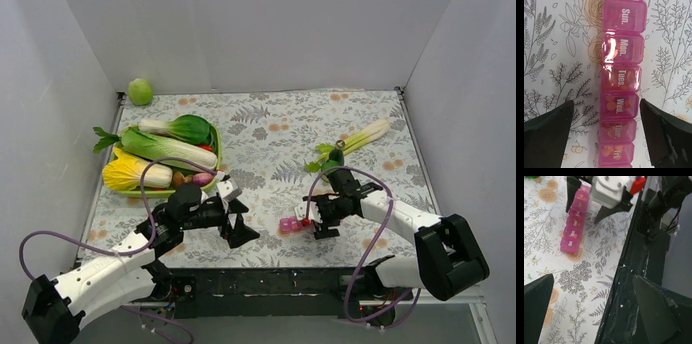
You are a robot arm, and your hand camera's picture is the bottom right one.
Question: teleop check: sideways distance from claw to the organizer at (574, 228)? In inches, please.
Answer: For the organizer at (574, 228): 2 inches to the left.

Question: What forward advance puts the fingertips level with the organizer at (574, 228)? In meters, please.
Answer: The organizer at (574, 228): 0.18 meters.

